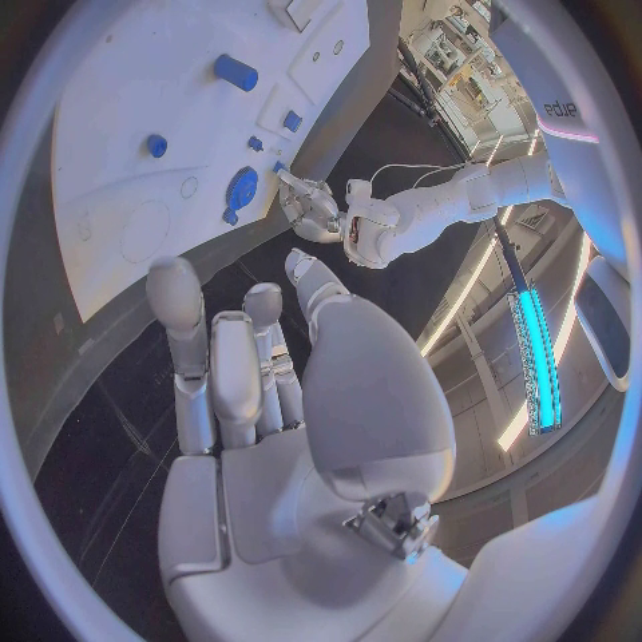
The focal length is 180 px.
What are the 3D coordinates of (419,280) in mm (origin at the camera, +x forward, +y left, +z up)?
(1086, -706, 217)

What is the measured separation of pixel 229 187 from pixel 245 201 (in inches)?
1.47

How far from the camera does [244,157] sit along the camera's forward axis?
0.663ft

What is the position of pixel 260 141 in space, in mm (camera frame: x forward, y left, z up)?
(191, 74, 194)

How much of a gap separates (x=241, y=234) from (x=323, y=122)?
27.3 centimetres

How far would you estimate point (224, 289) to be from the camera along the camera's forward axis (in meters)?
0.739

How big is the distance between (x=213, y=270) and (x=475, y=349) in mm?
2742

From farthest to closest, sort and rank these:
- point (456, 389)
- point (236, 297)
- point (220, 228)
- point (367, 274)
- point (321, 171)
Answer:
point (456, 389) > point (367, 274) > point (236, 297) > point (321, 171) > point (220, 228)

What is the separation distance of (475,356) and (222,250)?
270.7 centimetres

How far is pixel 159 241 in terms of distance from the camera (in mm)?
157

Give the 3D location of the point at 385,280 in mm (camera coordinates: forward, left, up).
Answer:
(1058, -442, 199)

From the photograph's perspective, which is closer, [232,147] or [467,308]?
[232,147]

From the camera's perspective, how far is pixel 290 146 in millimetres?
282

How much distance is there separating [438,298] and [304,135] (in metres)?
1.275

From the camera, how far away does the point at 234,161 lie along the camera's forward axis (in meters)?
0.192

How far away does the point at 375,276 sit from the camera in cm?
104.2

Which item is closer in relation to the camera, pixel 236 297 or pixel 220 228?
pixel 220 228

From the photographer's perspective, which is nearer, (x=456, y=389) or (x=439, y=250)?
(x=439, y=250)

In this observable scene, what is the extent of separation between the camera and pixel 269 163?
269 mm

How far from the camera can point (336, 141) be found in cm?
44.4

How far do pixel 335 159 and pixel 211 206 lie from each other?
548 mm

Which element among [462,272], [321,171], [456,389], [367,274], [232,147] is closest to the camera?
[232,147]

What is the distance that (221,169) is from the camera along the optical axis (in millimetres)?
181
